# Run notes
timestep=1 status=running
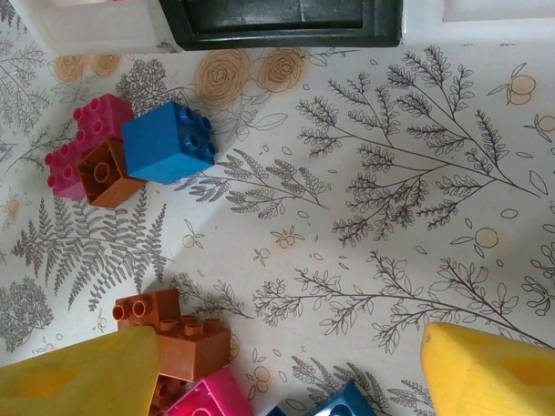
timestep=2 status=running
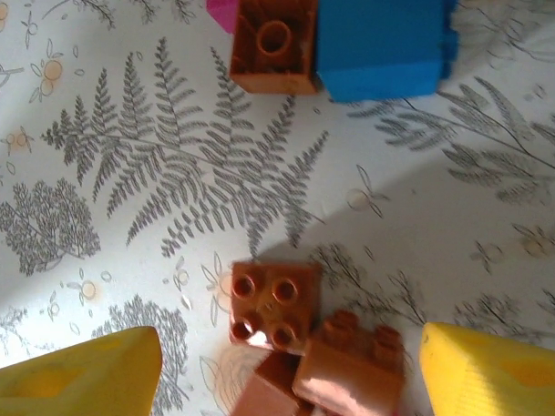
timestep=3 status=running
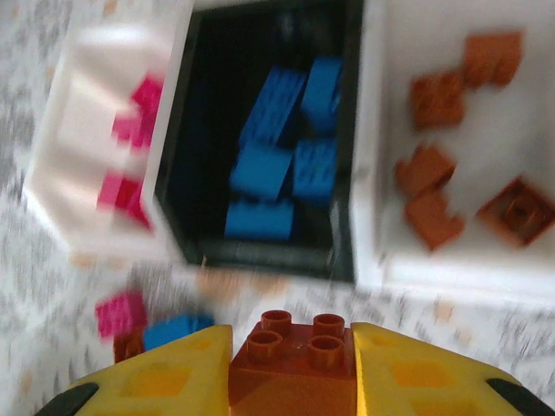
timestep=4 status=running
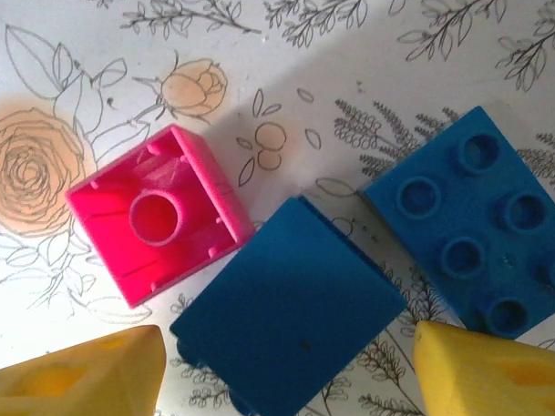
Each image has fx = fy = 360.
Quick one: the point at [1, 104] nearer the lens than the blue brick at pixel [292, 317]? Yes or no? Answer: No.
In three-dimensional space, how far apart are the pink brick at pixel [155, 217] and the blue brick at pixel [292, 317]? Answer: About 4.2 cm.
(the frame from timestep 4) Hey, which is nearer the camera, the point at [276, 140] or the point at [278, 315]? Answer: The point at [278, 315].
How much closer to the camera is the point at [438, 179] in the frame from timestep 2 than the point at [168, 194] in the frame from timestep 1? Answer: 9.8 cm.
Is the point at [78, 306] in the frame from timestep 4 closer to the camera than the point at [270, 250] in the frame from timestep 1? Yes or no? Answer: Yes.
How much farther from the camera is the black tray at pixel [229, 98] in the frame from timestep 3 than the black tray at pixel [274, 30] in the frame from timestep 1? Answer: 10.3 cm.
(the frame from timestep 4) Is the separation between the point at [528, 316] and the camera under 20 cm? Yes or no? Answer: Yes.
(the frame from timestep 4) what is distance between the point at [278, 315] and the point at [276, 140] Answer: About 5.0 cm.
